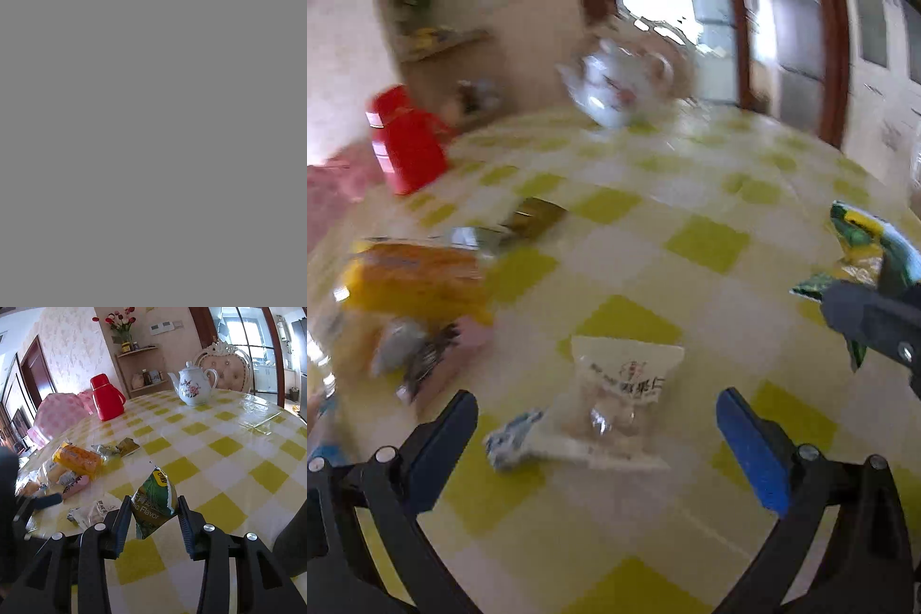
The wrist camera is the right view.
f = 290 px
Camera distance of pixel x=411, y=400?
Approx. 14.4 cm

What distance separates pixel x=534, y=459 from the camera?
Approx. 12.9 cm

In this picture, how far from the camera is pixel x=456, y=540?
Approx. 9.7 cm

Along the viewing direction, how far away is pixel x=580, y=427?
Approx. 12.2 cm

